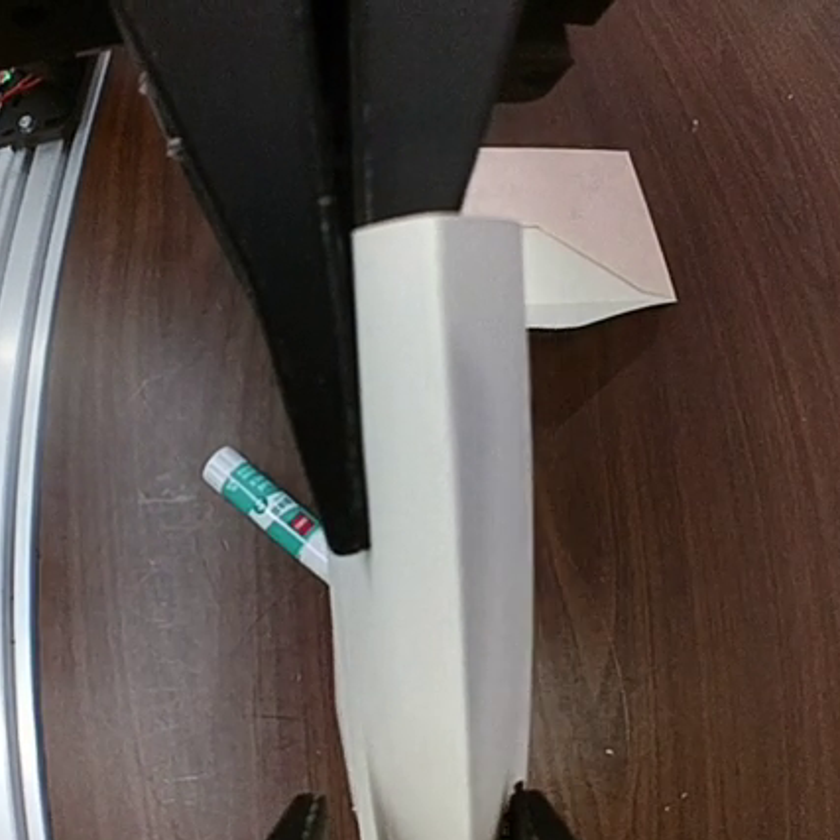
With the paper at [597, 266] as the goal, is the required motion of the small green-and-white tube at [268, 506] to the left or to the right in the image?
right
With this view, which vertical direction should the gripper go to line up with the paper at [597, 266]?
up
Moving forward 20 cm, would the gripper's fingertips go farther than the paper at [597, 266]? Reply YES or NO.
NO
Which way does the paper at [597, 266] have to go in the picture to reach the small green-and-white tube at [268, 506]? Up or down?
down
